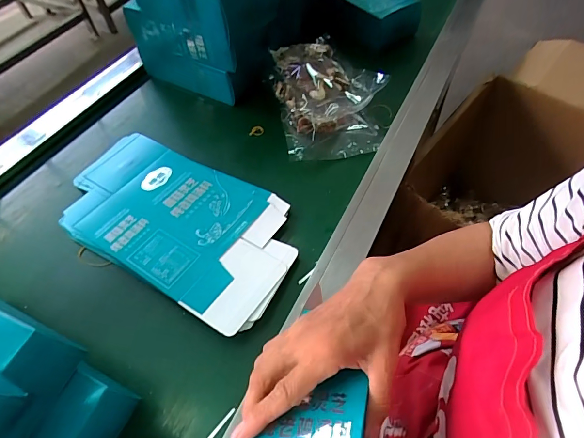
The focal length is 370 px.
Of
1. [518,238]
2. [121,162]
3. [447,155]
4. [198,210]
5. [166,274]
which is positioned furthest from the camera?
[447,155]

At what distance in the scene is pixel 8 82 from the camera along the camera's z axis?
1714 mm

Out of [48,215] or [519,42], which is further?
[519,42]

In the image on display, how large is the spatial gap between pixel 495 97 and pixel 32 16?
2.088 m

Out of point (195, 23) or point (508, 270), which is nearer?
point (508, 270)

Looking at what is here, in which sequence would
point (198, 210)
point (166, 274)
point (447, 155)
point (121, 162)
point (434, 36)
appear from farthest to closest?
point (447, 155)
point (434, 36)
point (121, 162)
point (198, 210)
point (166, 274)

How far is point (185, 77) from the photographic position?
2.461 ft

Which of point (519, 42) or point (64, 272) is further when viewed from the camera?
point (519, 42)

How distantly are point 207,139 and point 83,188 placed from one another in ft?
0.782

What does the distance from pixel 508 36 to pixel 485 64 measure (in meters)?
0.137

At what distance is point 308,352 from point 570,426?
0.524ft

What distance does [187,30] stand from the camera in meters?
0.631

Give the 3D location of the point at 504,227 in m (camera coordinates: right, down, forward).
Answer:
(0.215, 0.009, 0.358)

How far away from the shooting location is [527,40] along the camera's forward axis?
129.9 centimetres

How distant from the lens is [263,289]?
0.503 m

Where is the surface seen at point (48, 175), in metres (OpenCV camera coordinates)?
(-0.429, -0.077, 0.678)

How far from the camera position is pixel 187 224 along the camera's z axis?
1.865ft

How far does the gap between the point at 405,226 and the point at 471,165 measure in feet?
1.667

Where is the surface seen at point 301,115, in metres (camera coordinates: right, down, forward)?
(0.018, -0.188, 0.665)

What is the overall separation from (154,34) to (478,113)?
751 mm

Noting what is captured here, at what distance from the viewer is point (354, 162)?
64.7cm

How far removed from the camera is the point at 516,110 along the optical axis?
99.1cm

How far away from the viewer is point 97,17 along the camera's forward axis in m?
1.782
